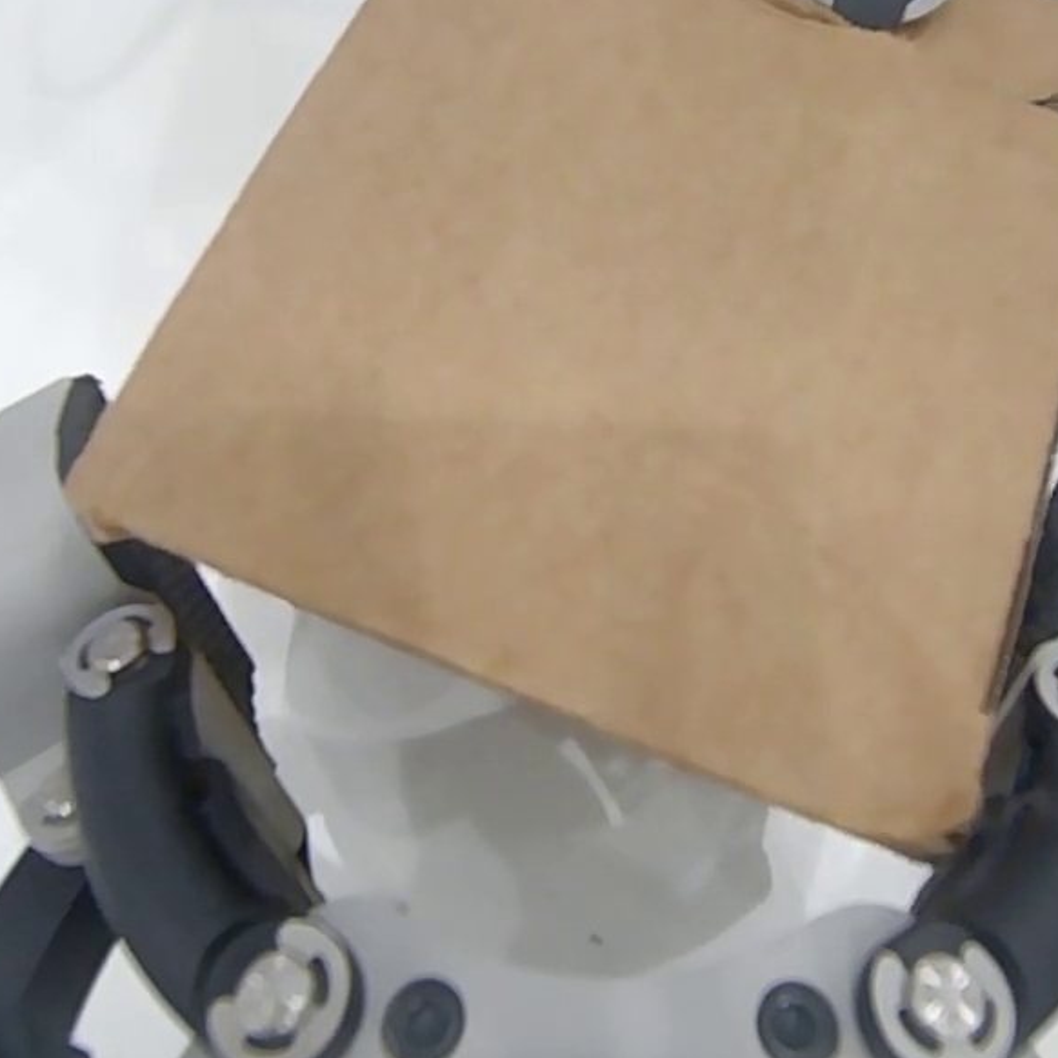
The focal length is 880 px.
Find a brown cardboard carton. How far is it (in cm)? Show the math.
Pixel: (628, 346)
Opposite edges: (277, 140), (1051, 450)
Apparent size = sqrt((1051 - 277)^2 + (450 - 140)^2) = 834 px
Physical size: about 8.9 cm
Depth = focal length * physical size / apparent size = 880 * 8.9 / 834 = 9.4 cm
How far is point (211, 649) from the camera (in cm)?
8.6
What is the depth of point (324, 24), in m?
0.18
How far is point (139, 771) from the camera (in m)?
0.07
